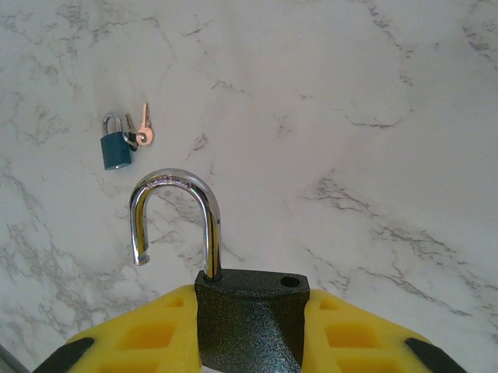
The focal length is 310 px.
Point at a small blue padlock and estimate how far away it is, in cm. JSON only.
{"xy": [117, 155], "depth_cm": 22.5}
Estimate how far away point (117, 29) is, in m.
0.23
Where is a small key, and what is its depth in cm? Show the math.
Pixel: (145, 135)
Opposite edges: (144, 103), (144, 144)
Size in pixels = 144 - 103 = 41 px
Physical size ≈ 3.0 cm
Distance = focal length × physical size / size in pixels = 310 × 3.0 / 41 = 22.7 cm
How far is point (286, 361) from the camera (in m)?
0.08
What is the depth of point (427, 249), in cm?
13.6
